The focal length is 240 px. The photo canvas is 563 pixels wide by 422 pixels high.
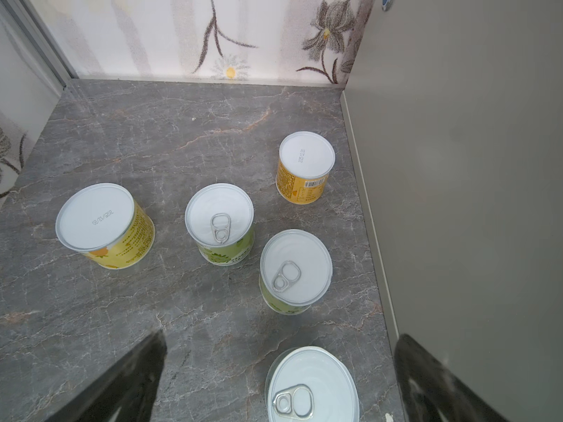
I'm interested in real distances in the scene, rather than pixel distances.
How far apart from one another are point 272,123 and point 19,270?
389 mm

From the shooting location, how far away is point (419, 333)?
0.768 ft

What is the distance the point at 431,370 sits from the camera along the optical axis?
7.4cm

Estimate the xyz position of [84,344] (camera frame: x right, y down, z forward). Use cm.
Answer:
(-20.7, 13.1, 24.4)

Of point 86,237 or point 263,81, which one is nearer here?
point 86,237

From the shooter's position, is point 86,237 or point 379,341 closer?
point 86,237

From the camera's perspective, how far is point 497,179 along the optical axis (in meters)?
0.16

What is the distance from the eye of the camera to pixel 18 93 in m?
0.37

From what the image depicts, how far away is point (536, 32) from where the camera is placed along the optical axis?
13.8cm

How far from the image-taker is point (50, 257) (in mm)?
279

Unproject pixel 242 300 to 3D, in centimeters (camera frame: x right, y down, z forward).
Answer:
(-4.6, 10.0, 28.1)

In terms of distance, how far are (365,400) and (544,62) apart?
11.52 inches

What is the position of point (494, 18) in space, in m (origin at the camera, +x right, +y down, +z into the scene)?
(0.145, -0.124, 0.163)

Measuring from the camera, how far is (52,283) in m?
0.27

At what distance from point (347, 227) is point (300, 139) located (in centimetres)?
13.4

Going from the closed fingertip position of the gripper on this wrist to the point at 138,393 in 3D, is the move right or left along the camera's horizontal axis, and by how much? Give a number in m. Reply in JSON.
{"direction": "left", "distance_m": 0.046}

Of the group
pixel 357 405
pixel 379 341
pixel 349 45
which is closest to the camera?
pixel 357 405

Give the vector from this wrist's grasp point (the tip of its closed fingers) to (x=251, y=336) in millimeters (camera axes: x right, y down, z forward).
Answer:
(-31, 81, 170)

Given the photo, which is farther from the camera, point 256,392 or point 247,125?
point 247,125

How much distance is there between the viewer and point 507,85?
154 mm

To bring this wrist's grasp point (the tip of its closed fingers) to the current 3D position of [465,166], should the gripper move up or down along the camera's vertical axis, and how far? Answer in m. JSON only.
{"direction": "up", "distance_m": 0.082}

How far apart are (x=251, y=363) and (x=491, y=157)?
272 millimetres

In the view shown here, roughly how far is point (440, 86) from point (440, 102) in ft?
0.04

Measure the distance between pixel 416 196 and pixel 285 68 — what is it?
1.265 ft

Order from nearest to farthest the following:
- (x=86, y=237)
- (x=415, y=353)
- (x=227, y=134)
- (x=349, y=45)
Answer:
(x=415, y=353) < (x=86, y=237) < (x=227, y=134) < (x=349, y=45)

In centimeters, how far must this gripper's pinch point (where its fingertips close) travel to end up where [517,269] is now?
15.7

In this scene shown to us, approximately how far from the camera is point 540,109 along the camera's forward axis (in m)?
0.14
